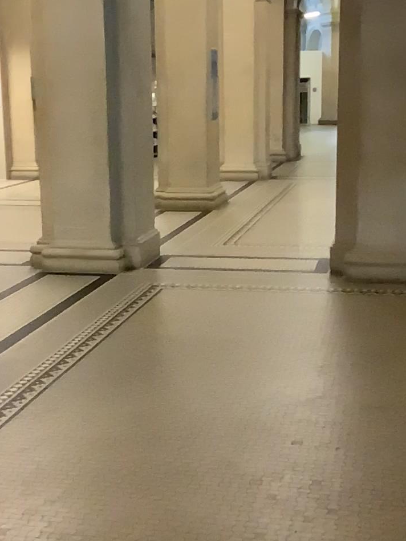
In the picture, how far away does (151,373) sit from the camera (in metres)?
4.86

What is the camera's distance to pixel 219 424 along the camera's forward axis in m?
4.18

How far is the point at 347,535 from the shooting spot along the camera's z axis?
316cm

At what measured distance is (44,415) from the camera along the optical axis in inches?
169

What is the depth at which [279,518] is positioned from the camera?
129 inches

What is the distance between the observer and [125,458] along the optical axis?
3820 millimetres

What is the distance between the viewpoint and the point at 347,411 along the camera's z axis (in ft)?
14.2
